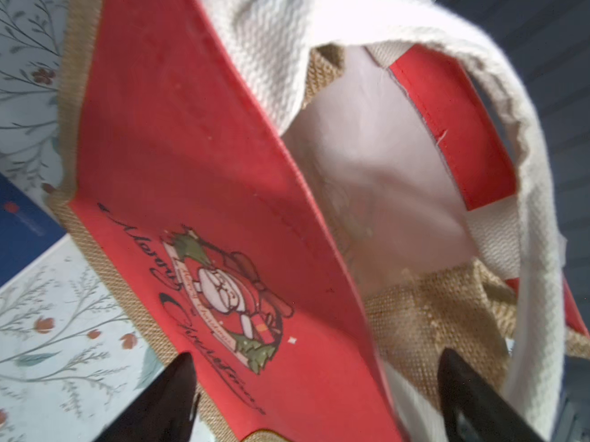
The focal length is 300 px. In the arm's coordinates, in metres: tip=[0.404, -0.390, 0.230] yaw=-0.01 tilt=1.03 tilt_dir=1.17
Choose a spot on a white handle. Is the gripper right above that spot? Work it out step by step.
White handle: at (350, 17)
Where the gripper would land: (182, 355)
Error right in the picture: about -0.020 m (as if seen from straight overhead; perspective puts the point's pixel right of the landing spot)
Error up in the picture: about 0.079 m
Picture right, in the arm's axes = (cos(yaw), sin(yaw)) = (cos(-0.01), sin(-0.01)) = (1.000, -0.010)
Picture up, in the arm's axes = (-sin(yaw), cos(yaw)) = (0.010, 1.000)
Move = error right * picture right + error up * picture up = -0.020 * (1.000, -0.010) + 0.079 * (0.010, 1.000) = (-0.019, 0.079) m
Target = tip + move = (0.404, -0.390) + (-0.019, 0.079) = (0.385, -0.311) m
Length of the move = sqrt((-0.019)^2 + 0.079^2) = 0.081 m
Lined up (within 0.02 m)? 0.081 >= 0.02, so no
